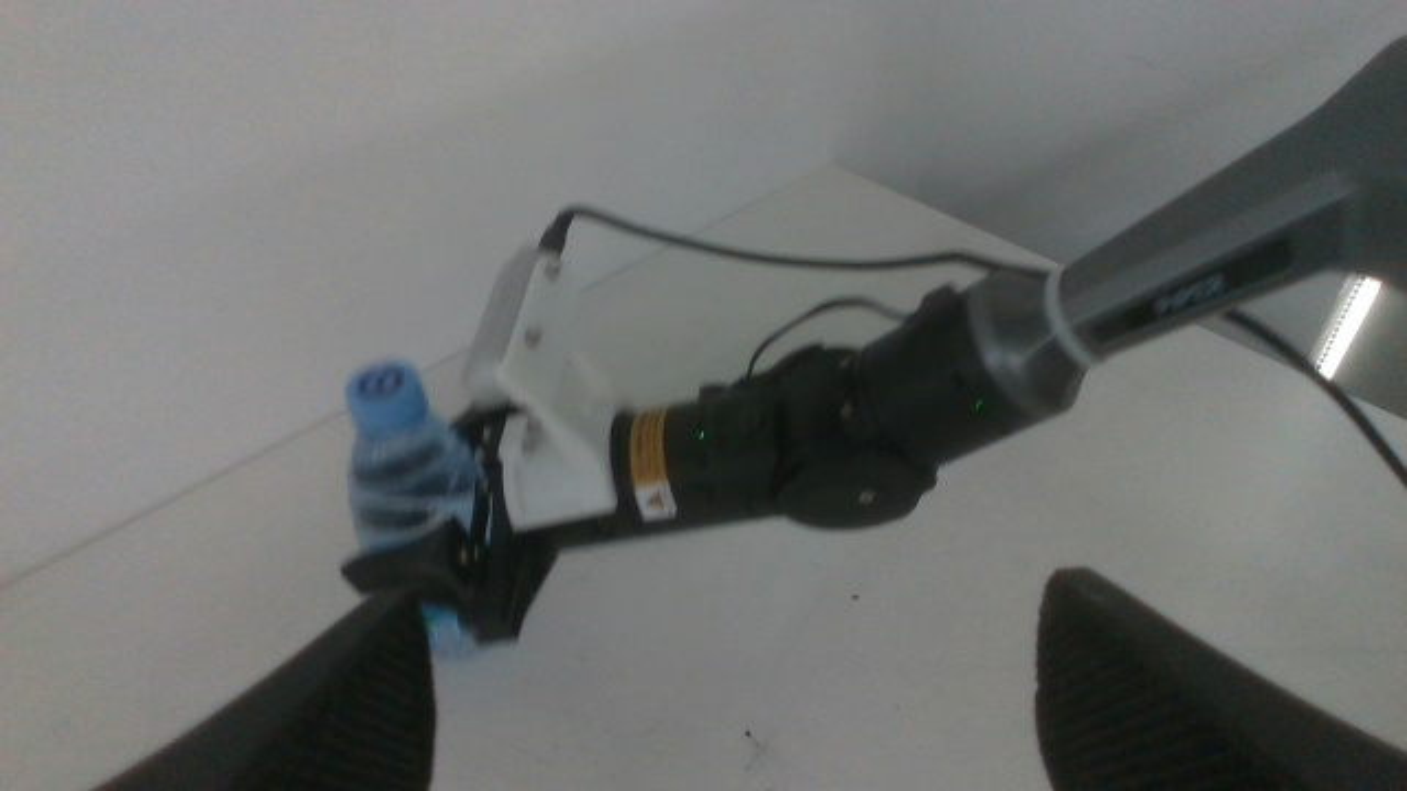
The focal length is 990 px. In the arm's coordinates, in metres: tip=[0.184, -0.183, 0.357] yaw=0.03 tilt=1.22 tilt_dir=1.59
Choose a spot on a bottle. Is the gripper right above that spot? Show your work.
Bottle: at (407, 488)
Spot straight below the gripper: below the picture
Gap right in the picture ≈ -0.125 m
Gap up in the picture ≈ 0.228 m
Picture right, in the arm's axes = (cos(yaw), sin(yaw)) = (cos(0.03), sin(0.03)) = (1.000, 0.030)
Picture up, in the arm's axes = (-sin(yaw), cos(yaw)) = (-0.030, 1.000)
Move = gap right × picture right + gap up × picture up = -0.125 × (1.000, 0.030) + 0.228 × (-0.030, 1.000) = (-0.132, 0.224) m
New position = tip + move = (0.184, -0.183) + (-0.132, 0.224) = (0.052, 0.041) m
Length of the move = √((-0.132)² + 0.224²) = 0.260 m
Lined up (within 0.02 m)? 0.260 ≥ 0.02, so no
